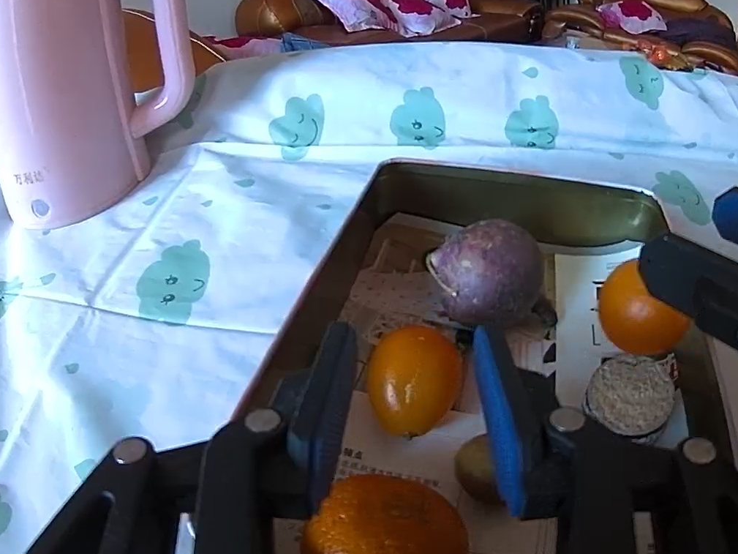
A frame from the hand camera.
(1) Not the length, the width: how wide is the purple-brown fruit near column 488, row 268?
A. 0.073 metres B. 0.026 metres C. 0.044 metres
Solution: C
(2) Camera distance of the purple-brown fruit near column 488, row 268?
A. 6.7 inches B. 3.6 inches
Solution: A
